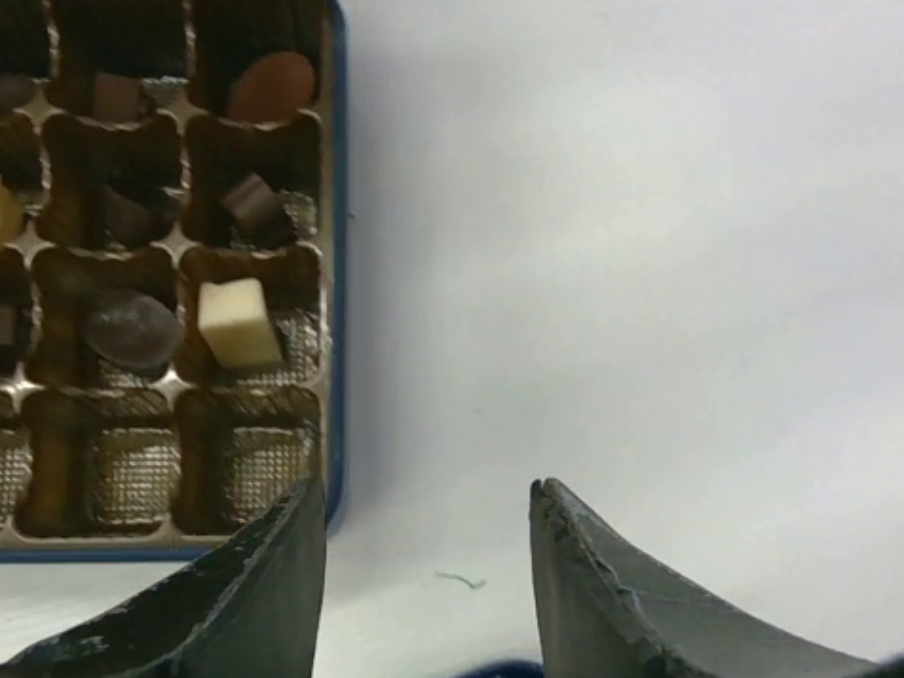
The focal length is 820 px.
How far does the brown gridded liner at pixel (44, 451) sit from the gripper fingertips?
roughly 151mm
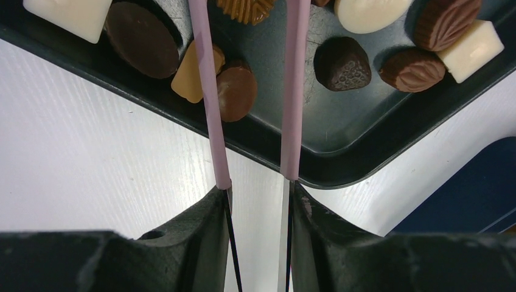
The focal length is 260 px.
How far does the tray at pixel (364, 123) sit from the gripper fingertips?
roughly 99mm
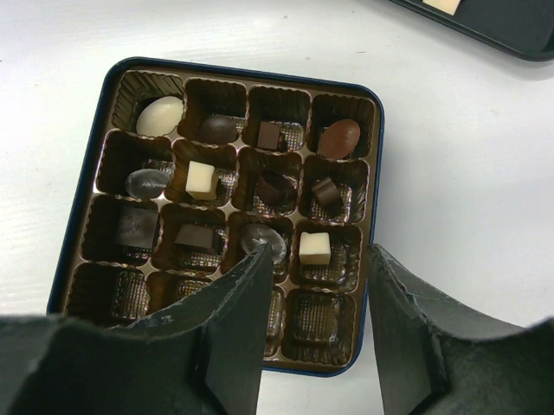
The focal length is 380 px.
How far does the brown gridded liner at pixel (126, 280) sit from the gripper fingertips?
roughly 183mm
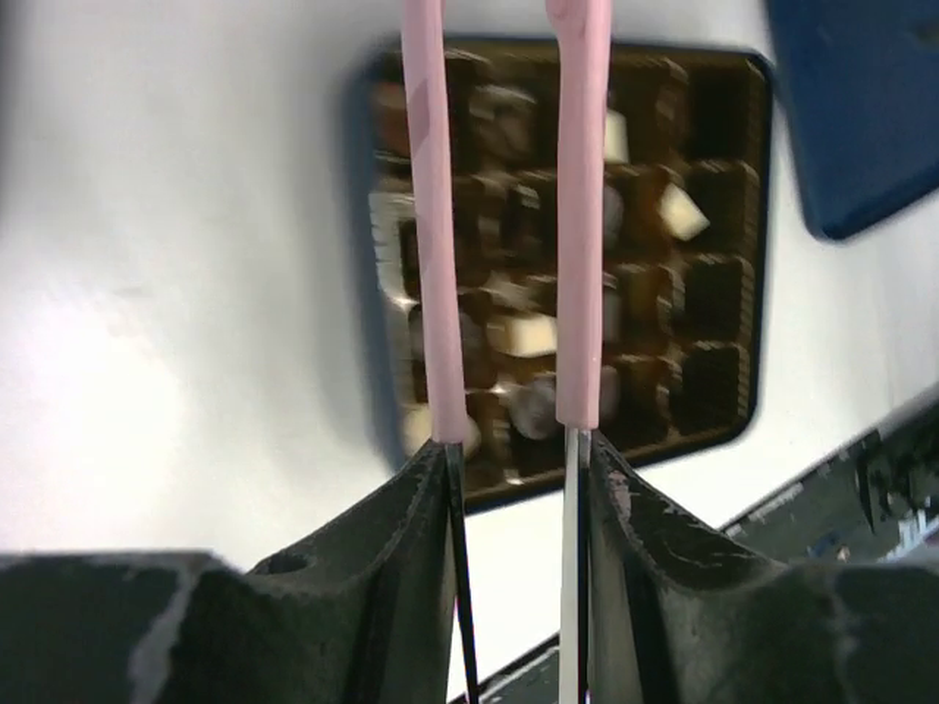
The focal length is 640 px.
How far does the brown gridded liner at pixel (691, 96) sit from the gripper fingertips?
roughly 196mm
